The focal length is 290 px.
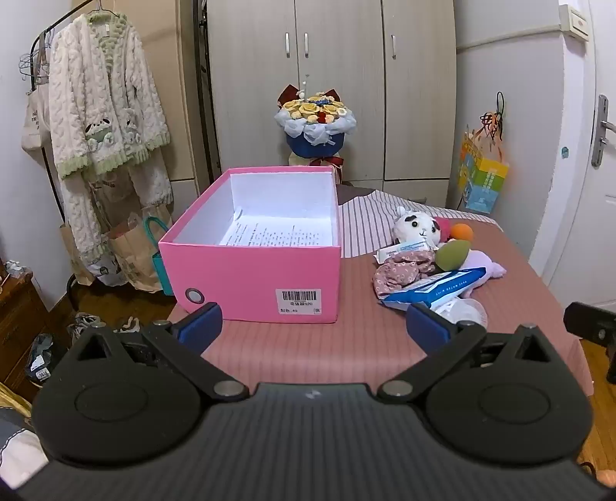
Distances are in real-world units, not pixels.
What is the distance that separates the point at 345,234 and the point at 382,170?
0.789 m

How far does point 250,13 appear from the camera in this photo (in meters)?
0.845

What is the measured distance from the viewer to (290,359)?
291mm

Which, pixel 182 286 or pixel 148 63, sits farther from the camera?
pixel 148 63

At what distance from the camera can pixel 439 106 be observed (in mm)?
1070

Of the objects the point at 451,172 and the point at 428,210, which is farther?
the point at 451,172

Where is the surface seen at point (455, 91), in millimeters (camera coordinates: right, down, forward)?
(638, -647, 1037)

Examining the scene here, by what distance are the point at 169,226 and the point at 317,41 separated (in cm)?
101.7

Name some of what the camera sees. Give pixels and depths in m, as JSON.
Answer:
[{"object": "orange ball", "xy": [461, 232], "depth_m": 0.460}, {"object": "white plush toy", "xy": [418, 229], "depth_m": 0.417}, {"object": "open pink box", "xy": [254, 270], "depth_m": 0.295}, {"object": "floral scrunchie", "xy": [400, 270], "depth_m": 0.358}, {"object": "blue wipes pack", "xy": [431, 289], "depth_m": 0.303}, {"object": "flower bouquet", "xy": [316, 123], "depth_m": 0.843}]

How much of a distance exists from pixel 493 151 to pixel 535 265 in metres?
0.401

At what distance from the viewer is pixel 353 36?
3.013 ft

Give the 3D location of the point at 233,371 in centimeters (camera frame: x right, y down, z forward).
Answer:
(-8.4, 14.5, 28.2)

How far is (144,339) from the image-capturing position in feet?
0.252

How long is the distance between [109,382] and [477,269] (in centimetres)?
39.5

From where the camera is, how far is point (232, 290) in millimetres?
312

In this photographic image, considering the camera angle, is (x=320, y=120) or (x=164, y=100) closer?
(x=320, y=120)

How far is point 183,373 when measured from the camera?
62mm

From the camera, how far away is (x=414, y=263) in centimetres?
36.1
